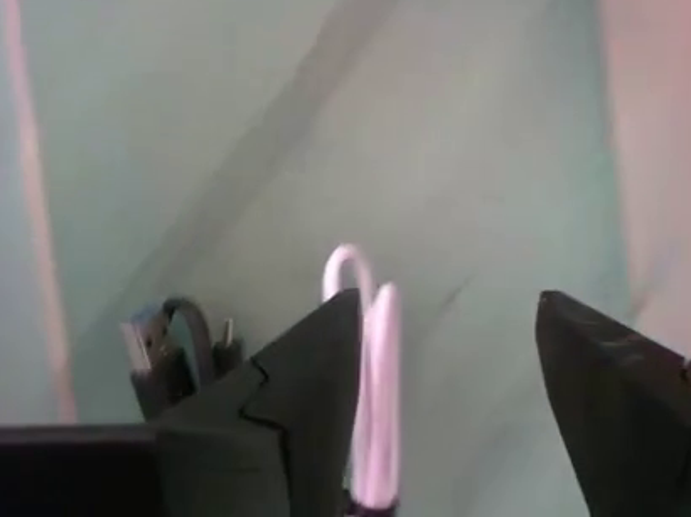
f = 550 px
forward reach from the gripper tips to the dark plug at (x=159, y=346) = 0.016 metres
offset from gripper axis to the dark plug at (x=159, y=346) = left 0.069 metres; down 0.018 metres
